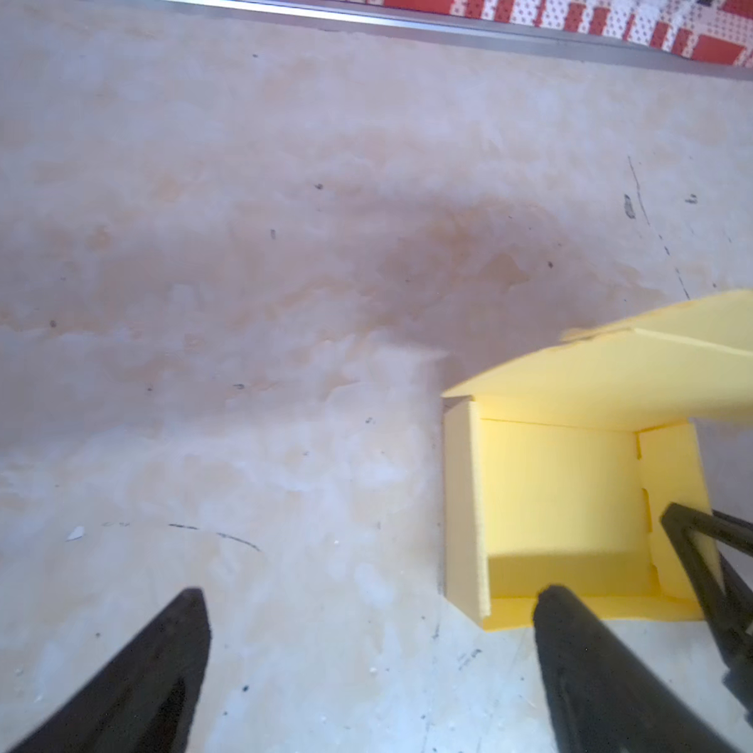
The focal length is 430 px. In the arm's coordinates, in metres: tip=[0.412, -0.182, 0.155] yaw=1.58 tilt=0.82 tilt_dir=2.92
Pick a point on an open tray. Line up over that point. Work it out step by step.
Open tray: pixel (565, 496)
Spot straight below the gripper: (306, 566)
Error right in the picture ~ 0.164 m
Error up in the picture ~ 0.034 m
Picture right, in the arm's axes = (cos(yaw), sin(yaw)) = (cos(1.58), sin(1.58)) = (-0.009, 1.000)
Picture up, in the arm's axes = (-sin(yaw), cos(yaw)) = (-1.000, -0.009)
Move = error right * picture right + error up * picture up = 0.164 * (-0.009, 1.000) + 0.034 * (-1.000, -0.009) = (-0.035, 0.164) m
New position = tip + move = (0.412, -0.182) + (-0.035, 0.164) = (0.377, -0.018) m
Distance to move = sqrt((-0.035)**2 + 0.164**2) = 0.168 m
Already lined up (within 0.02 m)? 0.168 >= 0.02, so no
